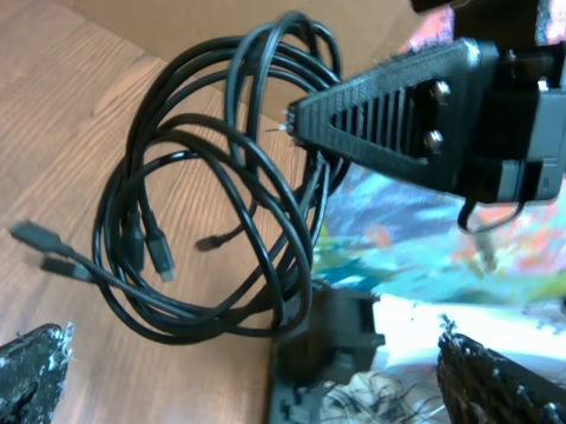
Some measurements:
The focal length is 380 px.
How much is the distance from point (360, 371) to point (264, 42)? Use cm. 33.5 cm
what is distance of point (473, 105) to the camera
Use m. 0.167 m
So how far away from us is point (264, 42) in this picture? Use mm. 147 mm
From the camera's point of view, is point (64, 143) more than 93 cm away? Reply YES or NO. NO
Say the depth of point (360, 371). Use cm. 38.3 cm
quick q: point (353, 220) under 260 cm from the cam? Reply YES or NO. YES
